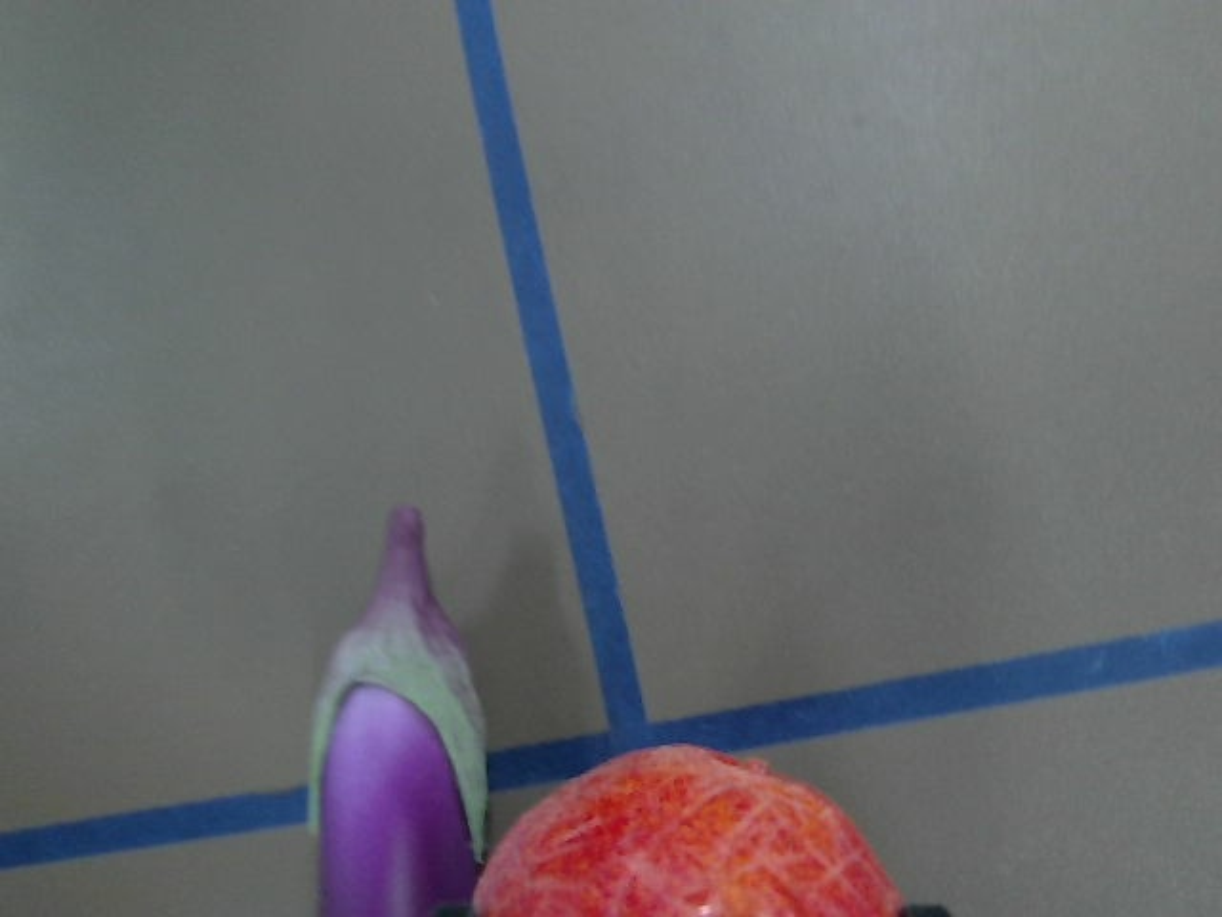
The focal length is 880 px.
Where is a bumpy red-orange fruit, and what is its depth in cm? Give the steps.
Pixel: (673, 830)
Endpoints: (510, 831), (856, 831)
Size in pixels = 856 - 510 = 346 px
Real size: about 5.4 cm
Distance from the camera = focal length * real size / size in pixels = 880 * 5.4 / 346 = 13.7 cm
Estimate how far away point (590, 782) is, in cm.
13.9
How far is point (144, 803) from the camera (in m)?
0.24
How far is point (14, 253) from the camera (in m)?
0.27
